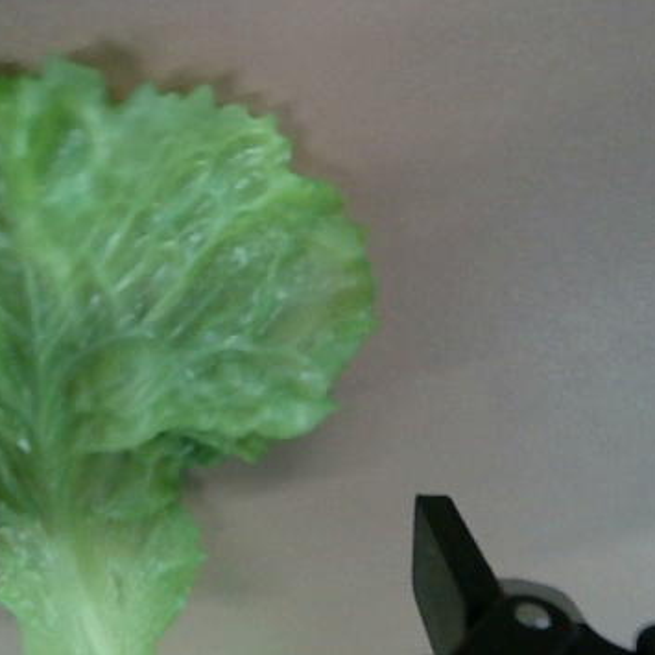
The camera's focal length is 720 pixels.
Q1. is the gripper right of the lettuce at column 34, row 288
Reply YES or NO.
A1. YES.

